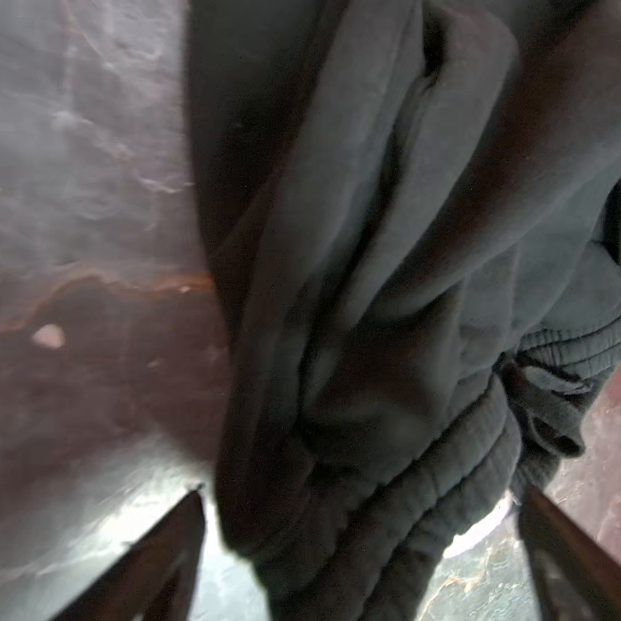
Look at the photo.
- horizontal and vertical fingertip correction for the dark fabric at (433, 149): 2 centimetres right and 8 centimetres up
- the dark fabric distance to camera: 10 centimetres
